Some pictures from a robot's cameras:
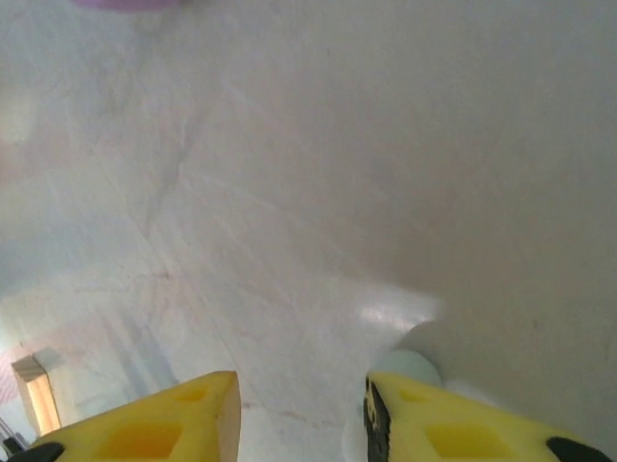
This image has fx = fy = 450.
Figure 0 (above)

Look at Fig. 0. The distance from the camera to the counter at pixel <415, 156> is 9 centimetres.
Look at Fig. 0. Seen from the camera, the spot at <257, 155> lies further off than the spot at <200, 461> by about 5 centimetres.
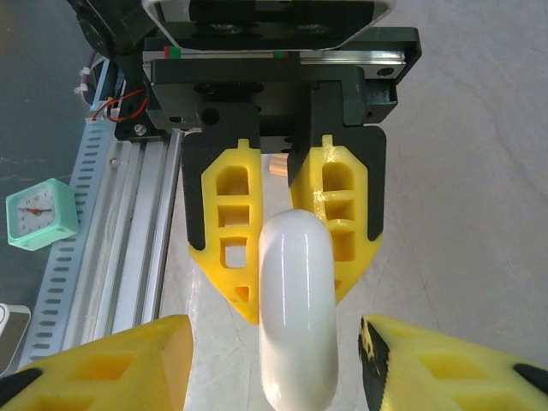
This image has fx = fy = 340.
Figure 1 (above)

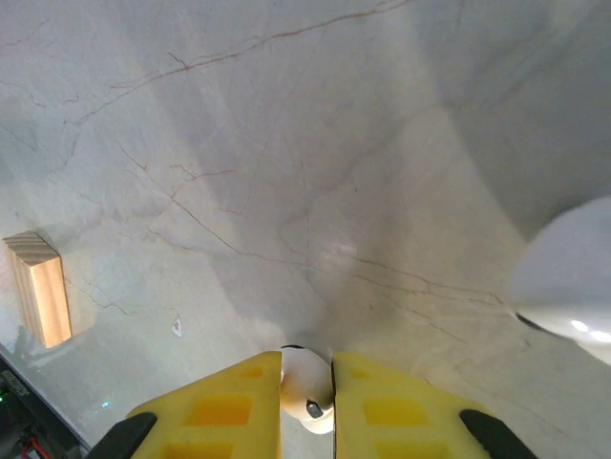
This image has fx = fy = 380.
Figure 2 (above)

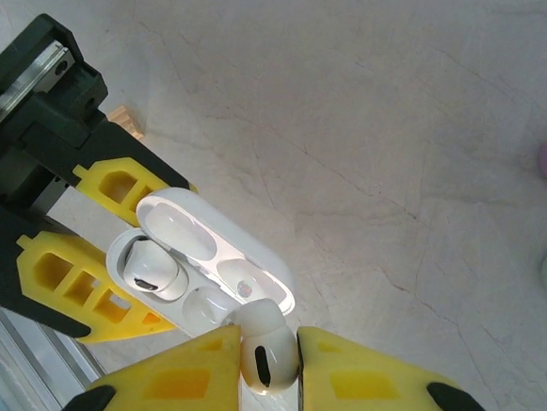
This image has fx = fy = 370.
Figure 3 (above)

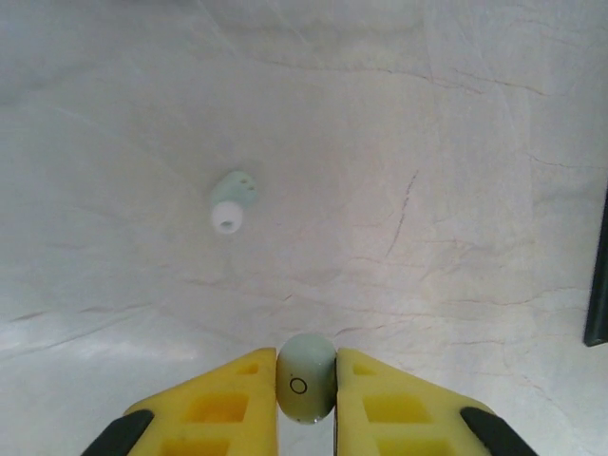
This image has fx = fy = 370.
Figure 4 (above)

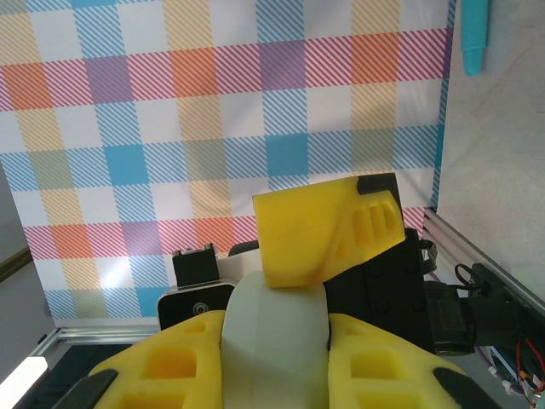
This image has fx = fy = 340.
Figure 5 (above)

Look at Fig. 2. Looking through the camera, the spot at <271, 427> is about 6 centimetres away.
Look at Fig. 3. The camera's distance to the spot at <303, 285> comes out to 29 centimetres.
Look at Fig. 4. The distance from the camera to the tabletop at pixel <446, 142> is 19 centimetres.
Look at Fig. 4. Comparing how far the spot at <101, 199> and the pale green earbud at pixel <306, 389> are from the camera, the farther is the spot at <101, 199>.
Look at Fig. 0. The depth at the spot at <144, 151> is 15 centimetres.
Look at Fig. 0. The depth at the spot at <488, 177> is 8 centimetres.
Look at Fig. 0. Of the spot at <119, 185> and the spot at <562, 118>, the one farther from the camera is the spot at <119, 185>.
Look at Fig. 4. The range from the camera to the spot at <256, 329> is 18 centimetres.
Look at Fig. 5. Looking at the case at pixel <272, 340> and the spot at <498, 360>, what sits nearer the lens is the case at pixel <272, 340>.
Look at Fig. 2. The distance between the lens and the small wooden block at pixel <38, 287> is 19 centimetres.
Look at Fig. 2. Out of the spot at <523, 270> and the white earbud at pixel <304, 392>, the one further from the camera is the white earbud at pixel <304, 392>.
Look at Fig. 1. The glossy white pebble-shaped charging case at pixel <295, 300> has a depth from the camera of 9 centimetres.
